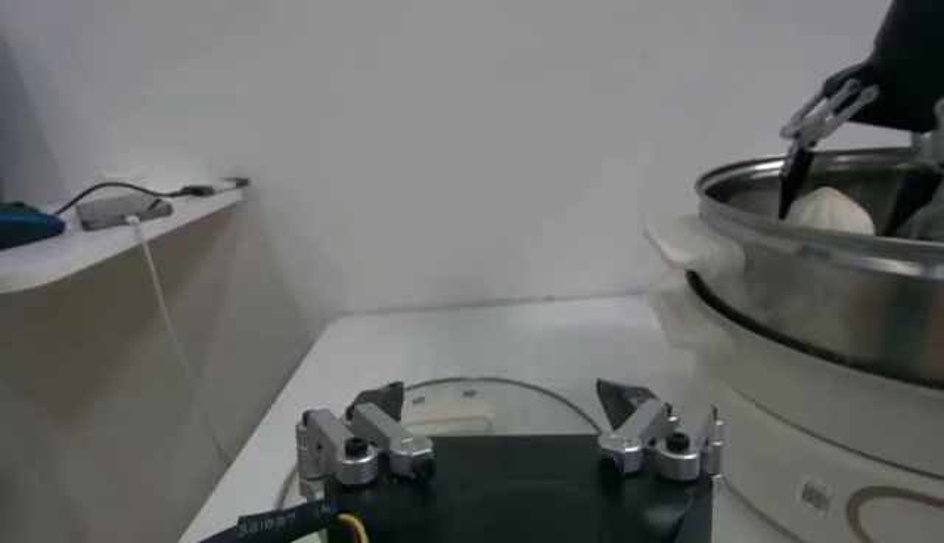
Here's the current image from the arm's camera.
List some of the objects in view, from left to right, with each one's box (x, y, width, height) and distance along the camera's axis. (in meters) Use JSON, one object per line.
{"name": "white wall shelf", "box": [0, 190, 243, 104], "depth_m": 0.382}
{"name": "dark teal object", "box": [0, 205, 65, 44], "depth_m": 0.439}
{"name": "white electric steamer pot", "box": [646, 149, 298, 394], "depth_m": 0.267}
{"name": "white steamed bun", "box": [785, 187, 91, 48], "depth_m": 0.390}

